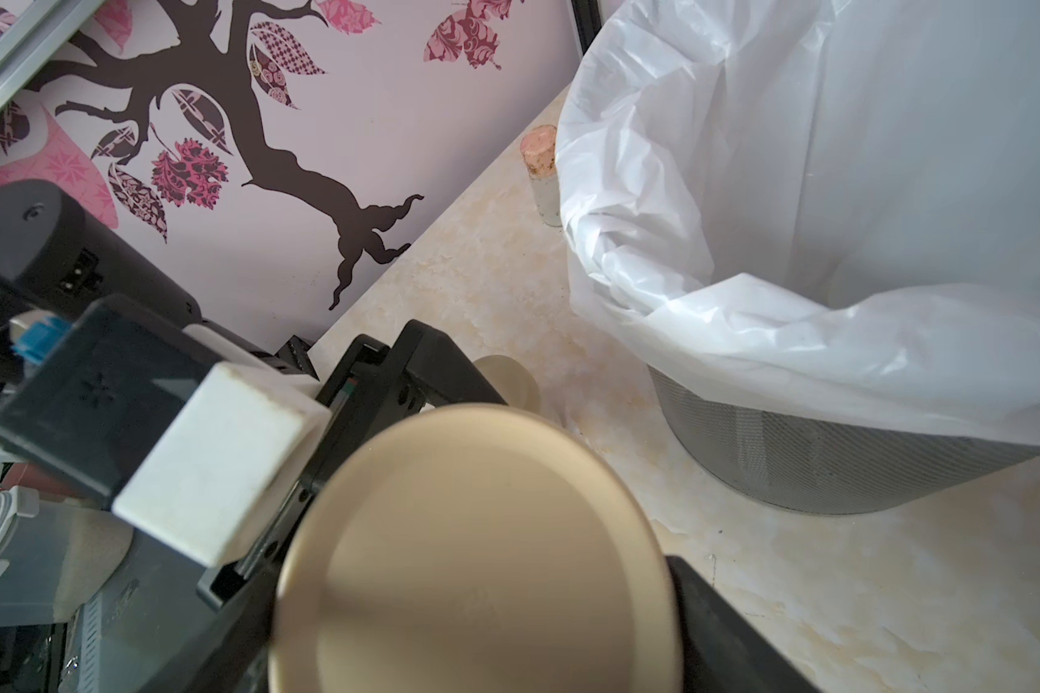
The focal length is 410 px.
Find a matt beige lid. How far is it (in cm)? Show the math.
Position in the image: (476, 601)
Opposite edges: (283, 568), (666, 568)
Size in the image = 666 - 283 = 383 px
Physical size: about 7.6 cm
Depth = focal length * physical size / size in the image = 410 * 7.6 / 383 = 8.1 cm
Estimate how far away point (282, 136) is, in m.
0.577
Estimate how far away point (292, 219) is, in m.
0.643
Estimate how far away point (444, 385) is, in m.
0.160
